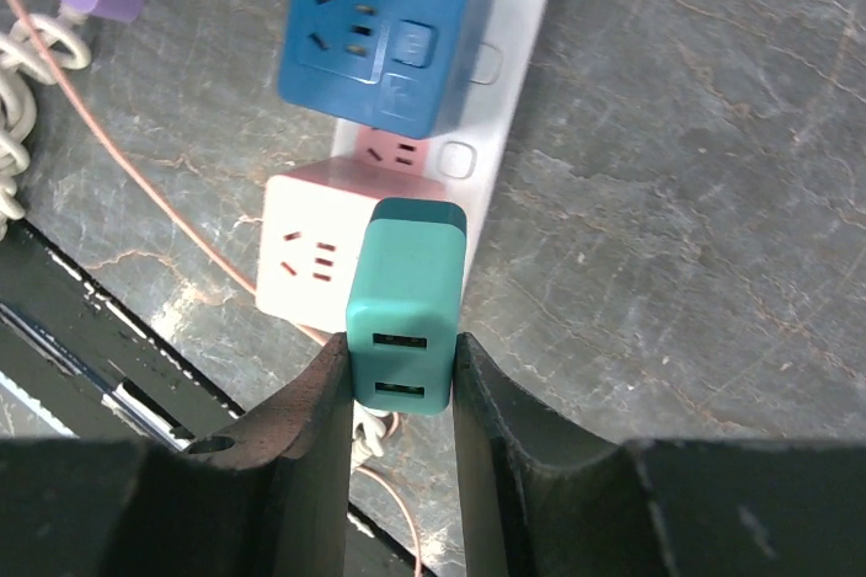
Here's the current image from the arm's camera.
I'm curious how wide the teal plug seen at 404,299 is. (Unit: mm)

roughly 25 millimetres

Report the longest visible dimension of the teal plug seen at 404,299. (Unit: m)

It comes to about 0.056 metres.

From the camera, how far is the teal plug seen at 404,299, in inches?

Maybe 4.7 inches.

